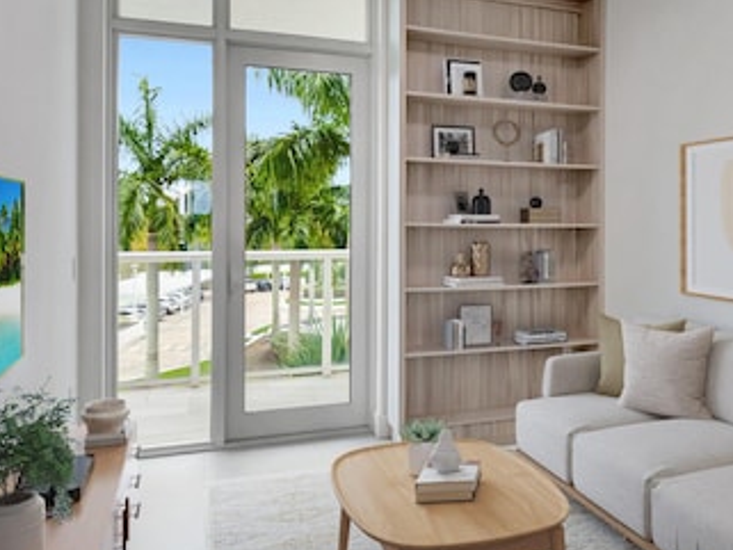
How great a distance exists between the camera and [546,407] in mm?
3503

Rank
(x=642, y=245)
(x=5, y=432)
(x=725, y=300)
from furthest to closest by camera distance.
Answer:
(x=642, y=245) → (x=725, y=300) → (x=5, y=432)

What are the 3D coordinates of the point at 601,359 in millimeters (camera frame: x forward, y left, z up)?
(3666, -1276, -454)

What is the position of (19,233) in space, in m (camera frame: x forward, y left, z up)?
(2.54, 1.15, 0.15)

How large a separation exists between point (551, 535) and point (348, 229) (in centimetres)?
265

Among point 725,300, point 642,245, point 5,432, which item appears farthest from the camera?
point 642,245

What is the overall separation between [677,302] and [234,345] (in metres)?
2.60

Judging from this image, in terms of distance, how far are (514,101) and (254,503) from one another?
273 centimetres

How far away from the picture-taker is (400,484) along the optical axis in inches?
103

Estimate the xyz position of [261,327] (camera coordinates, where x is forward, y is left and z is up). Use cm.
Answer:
(441, 61, -31)

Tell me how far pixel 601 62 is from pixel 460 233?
149cm

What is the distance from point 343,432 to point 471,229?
1532 mm

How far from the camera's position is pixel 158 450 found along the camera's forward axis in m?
4.30

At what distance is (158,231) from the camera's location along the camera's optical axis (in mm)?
4266

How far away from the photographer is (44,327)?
313cm

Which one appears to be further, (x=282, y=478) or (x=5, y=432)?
(x=282, y=478)

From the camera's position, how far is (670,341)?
3.25 m

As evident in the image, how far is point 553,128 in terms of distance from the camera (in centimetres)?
456

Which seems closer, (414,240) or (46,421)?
(46,421)

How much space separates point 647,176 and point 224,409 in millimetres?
2889

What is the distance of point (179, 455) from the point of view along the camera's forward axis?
430cm

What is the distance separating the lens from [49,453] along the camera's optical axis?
1862mm

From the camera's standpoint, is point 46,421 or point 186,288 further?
point 186,288
